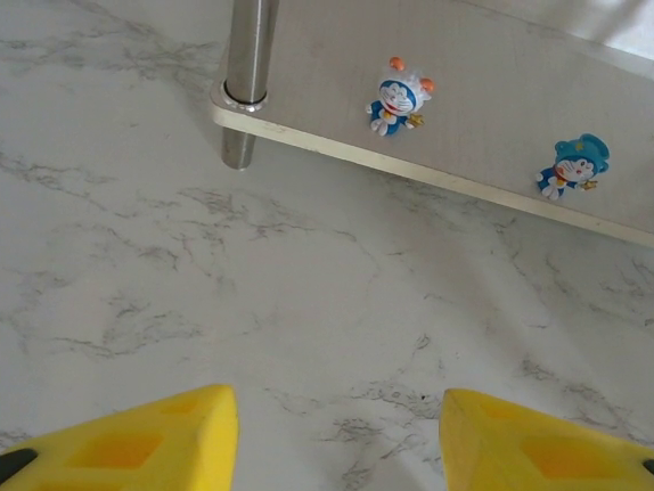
If the frame stays fixed, which way must the picture move to put the blue cap at pixel <590, 148> in the centre, right or left?
left
Would a small leftward shift of the gripper, as seen by the wrist camera, take it toward or away from the blue cap at pixel <590, 148>?
away from
